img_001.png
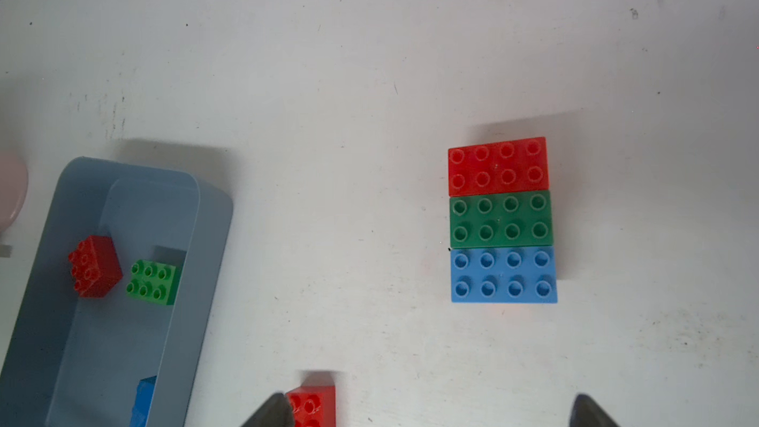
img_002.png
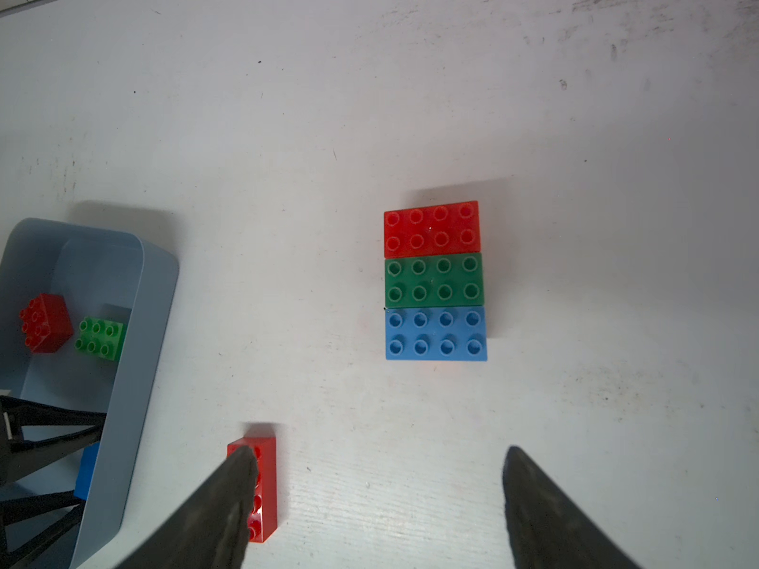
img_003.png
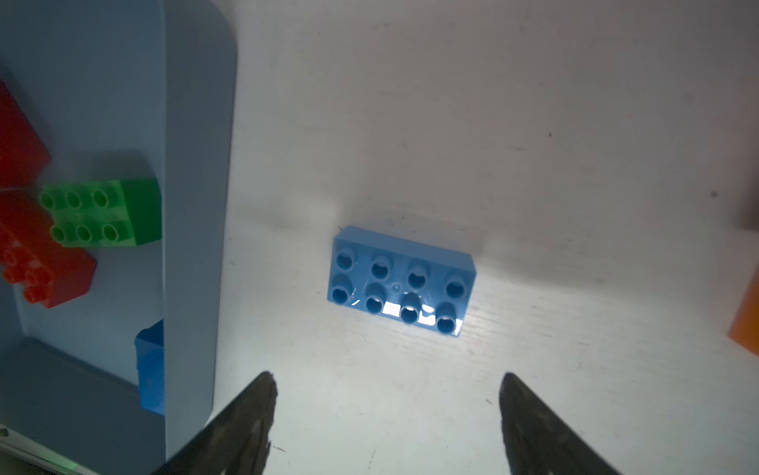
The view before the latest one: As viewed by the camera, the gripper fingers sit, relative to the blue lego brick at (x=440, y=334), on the left.
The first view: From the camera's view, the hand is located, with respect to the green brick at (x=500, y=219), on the left.
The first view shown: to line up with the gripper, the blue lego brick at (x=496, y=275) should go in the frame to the left.
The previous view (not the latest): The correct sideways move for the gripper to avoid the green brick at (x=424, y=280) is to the left.
